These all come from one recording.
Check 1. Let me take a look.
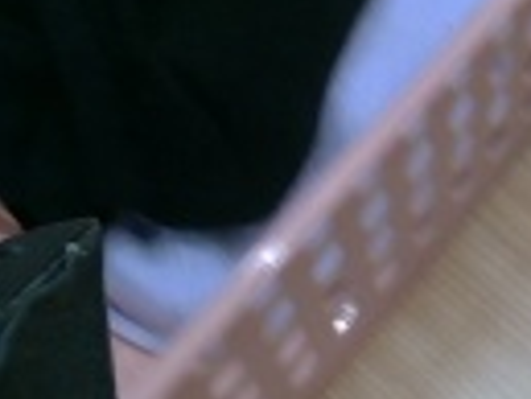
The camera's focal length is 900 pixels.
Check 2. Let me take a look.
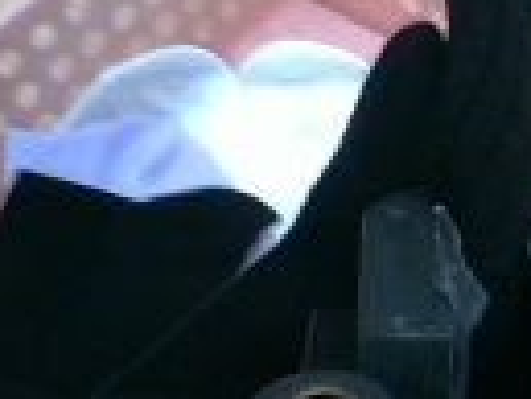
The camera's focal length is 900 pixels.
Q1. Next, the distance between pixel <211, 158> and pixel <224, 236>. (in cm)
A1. 4.8 cm

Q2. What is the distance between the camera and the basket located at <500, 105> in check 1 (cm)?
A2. 21.0 cm

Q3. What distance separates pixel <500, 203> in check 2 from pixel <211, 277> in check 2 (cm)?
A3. 20.1 cm

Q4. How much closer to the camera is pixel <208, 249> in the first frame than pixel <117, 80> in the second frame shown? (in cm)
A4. 9.9 cm

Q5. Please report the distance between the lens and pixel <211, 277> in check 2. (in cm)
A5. 29.6 cm

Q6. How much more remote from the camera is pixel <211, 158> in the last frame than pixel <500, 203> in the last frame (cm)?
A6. 24.3 cm

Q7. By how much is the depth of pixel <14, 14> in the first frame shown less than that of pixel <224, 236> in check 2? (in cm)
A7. 4.6 cm

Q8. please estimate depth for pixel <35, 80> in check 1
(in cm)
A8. 24.8 cm

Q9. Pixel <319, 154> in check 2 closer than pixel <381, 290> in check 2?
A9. no

